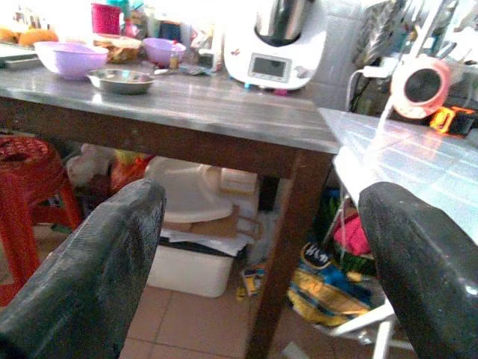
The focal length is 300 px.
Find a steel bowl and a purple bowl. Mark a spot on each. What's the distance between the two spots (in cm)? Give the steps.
Steel bowl: at (108, 78), depth ≈ 63.2 cm
Purple bowl: at (63, 61), depth ≈ 59.8 cm
Offset across the image ≈ 7.8 cm
Depth offset = 63.2 - 59.8 = 3.4 cm
Straight-line distance = √(offset across the image² + depth offset²) = √(7.8² + 3.4²) = 8.5 cm
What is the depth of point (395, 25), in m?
0.92
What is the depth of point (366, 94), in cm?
102.4
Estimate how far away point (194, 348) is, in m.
0.88
